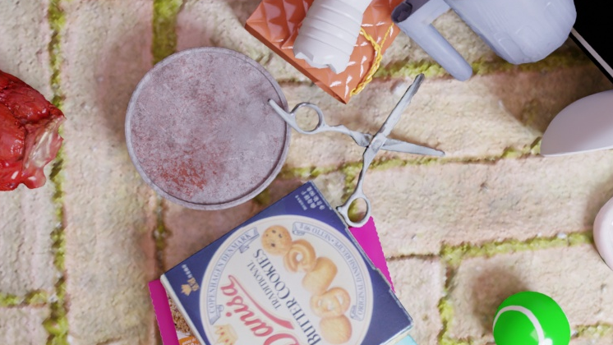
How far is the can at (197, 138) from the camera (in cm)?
61.7
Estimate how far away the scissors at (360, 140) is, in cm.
62.7
